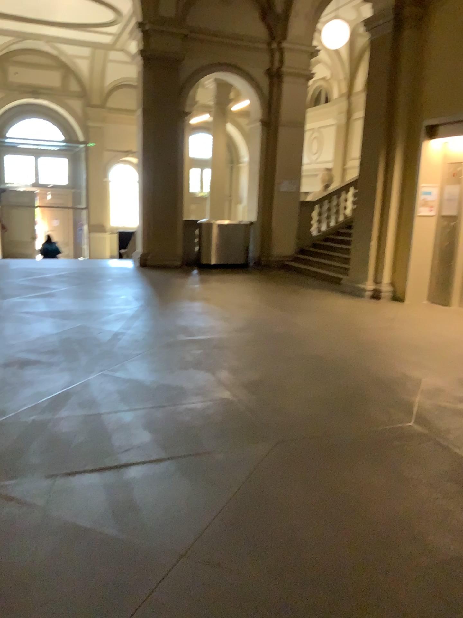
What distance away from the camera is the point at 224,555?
83.1 inches

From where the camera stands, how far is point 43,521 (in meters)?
2.29

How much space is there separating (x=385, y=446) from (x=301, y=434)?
51cm

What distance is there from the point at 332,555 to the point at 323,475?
643 mm

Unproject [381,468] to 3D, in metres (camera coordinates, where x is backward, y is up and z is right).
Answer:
(-2.88, -0.90, 0.83)

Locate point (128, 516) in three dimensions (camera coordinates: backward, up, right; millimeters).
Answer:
(-2350, -953, -477)

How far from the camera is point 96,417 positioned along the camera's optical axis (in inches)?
133

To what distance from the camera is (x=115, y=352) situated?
15.7ft

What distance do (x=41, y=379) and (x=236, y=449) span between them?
185 cm

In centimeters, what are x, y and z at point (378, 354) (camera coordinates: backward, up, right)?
(-497, -46, 141)

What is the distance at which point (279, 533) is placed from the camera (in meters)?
2.27

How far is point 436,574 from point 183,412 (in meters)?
1.89

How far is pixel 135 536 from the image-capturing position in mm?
2219

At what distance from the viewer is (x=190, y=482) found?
2.65 meters

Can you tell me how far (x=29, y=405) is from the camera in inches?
139

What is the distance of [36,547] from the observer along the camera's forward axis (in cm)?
212
